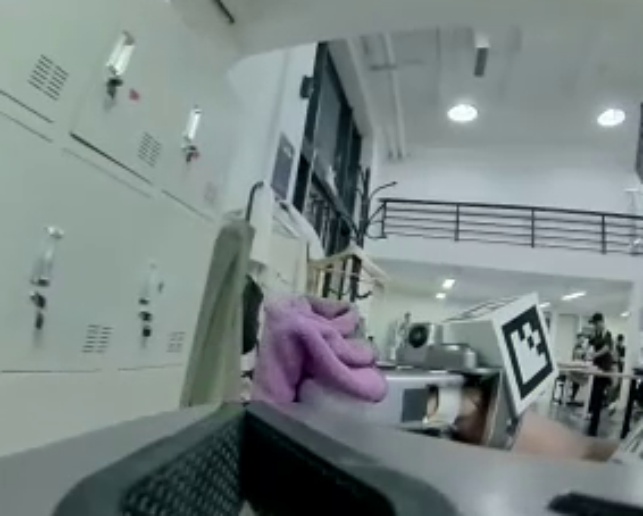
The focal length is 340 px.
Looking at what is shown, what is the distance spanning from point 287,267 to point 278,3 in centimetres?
152.6

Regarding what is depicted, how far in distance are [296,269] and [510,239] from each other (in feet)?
18.629

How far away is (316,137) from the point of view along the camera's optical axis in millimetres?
4060

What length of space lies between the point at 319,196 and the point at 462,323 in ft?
14.225

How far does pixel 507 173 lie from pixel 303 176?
184.50 inches

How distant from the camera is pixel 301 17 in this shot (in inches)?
63.94

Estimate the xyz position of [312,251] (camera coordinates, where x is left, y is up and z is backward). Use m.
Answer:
(0.050, 0.039, -2.012)

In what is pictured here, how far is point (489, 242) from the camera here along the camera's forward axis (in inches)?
248.75

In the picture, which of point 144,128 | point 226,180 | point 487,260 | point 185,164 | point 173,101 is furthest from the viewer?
point 487,260

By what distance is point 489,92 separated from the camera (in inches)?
211.87

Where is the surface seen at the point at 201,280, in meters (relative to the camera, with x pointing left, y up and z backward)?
(0.367, -0.073, -1.010)

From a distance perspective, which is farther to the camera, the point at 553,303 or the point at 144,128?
the point at 553,303

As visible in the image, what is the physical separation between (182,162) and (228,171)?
0.241m

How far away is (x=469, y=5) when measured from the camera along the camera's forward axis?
1411mm

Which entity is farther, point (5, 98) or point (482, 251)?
point (482, 251)

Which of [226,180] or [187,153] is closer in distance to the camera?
[187,153]

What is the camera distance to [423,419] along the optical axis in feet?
0.655

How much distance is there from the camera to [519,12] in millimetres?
1345

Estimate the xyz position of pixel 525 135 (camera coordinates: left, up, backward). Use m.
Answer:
(-4.004, 2.264, -6.175)

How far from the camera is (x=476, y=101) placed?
18.483ft

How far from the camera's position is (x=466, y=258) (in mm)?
6352

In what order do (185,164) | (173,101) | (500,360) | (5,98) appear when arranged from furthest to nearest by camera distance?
(185,164)
(173,101)
(5,98)
(500,360)

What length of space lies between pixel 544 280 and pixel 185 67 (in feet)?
23.090
